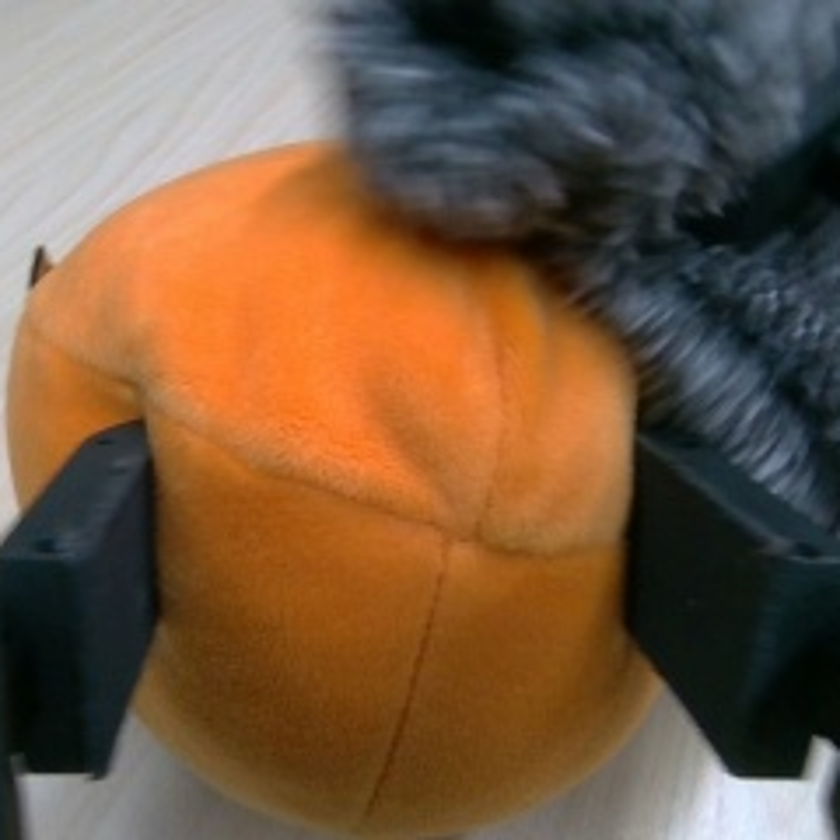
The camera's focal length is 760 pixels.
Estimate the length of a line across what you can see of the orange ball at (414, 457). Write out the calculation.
True size ≈ 6.2 cm
Endpoints: (163, 600), (614, 345)
Size in the image = √((614 - 163)² + (600 - 345)²) = 518 px
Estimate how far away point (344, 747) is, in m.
0.084
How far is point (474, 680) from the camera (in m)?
0.081
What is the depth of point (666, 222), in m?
0.089
